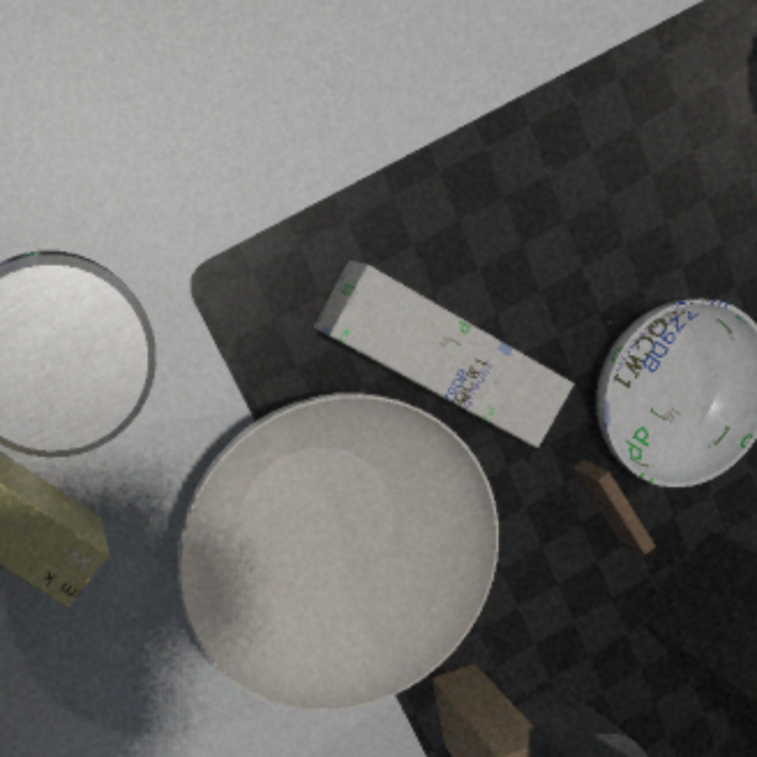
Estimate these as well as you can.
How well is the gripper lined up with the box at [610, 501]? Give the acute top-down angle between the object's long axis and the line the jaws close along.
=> Approx. 54 deg.
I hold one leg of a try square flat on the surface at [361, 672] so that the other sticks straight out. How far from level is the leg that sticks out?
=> Approx. 28 deg.
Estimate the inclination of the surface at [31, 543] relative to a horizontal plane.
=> Approx. 0 deg.
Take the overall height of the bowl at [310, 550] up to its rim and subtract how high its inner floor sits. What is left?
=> Approx. 5 cm.
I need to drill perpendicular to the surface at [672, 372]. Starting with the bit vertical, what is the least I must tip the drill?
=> Approx. 0 deg.
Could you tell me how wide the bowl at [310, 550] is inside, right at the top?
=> Approx. 15 cm.
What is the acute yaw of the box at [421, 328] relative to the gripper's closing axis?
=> Approx. 29 deg.
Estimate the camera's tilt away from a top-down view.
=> Approx. 22 deg.
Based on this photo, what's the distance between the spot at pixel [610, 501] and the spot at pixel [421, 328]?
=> Approx. 14 cm.
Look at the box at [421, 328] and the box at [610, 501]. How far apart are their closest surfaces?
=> Approx. 4 cm.
